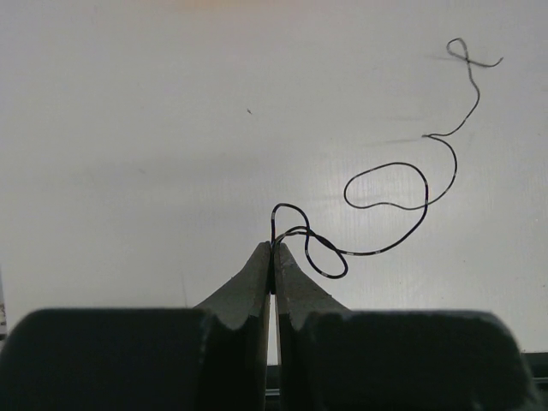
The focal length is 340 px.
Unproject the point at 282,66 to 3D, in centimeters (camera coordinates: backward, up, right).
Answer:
(-34.1, 14.7, 0.6)

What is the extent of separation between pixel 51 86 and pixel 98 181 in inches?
4.41

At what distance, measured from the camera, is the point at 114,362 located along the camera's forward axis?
31 mm

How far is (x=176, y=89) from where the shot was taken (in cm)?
34.8

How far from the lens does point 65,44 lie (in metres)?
0.35

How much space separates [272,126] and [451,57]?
7.54 inches

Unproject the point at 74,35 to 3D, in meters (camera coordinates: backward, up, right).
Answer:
(-0.349, 0.184, -0.213)

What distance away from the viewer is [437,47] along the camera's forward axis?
33.3 cm

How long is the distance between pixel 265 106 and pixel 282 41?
6.8 centimetres

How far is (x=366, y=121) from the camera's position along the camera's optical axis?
340mm

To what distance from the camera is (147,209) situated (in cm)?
35.7

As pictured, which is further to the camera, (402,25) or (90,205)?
(90,205)

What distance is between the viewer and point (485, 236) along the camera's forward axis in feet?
1.12

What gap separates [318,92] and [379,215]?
140mm

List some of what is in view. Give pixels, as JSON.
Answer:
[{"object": "thin black cable", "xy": [387, 183]}]

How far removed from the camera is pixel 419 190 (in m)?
0.34
